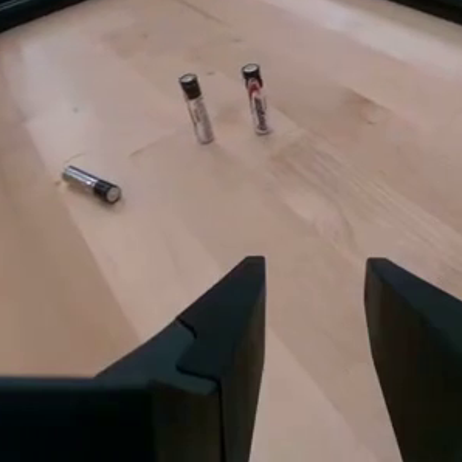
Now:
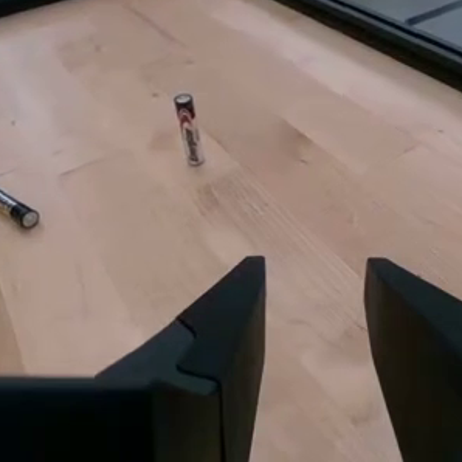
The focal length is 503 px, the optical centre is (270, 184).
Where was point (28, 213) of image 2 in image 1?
[111, 188]
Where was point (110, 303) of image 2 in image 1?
[204, 265]
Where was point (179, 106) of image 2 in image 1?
[246, 75]
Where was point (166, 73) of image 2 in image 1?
[216, 52]
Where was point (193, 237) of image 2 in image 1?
[273, 201]
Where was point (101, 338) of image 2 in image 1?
hidden
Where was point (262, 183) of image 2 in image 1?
[332, 146]
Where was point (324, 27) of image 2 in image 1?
out of view
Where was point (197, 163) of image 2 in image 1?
[266, 132]
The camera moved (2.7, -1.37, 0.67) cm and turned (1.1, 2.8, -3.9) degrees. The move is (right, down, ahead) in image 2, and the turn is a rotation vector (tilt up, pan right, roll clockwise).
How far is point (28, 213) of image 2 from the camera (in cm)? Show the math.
Same point in image 1: (111, 188)
Lens distortion: small
Corrected for the turn = (111, 188) rotated by (-1.1, -2.8, 3.9) degrees = (83, 186)
Shift in x = 83 - 28 = 55 px
Pixels from centre = 83 - 270 = -187 px
Depth = (focal length * move right - pixels from centre * move ahead) / shift = (503 * 2.7 - (-187) * 0.67) / 55 = (1358.1 - (-125.29)) / 55 = 1483.39 / 55 = 27.0 cm
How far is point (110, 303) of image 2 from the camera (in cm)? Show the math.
Same point in image 1: (204, 265)
Lens distortion: small
Corrected for the turn = (204, 265) rotated by (-1.1, -2.8, 3.9) degrees = (173, 270)
Shift in x = 173 - 110 = 63 px
Pixels from centre = 173 - 270 = -97 px
Depth = (focal length * move right - pixels from centre * move ahead) / shift = (503 * 2.7 - (-97) * 0.67) / 63 = (1358.1 - (-64.99)) / 63 = 1423.09 / 63 = 22.6 cm
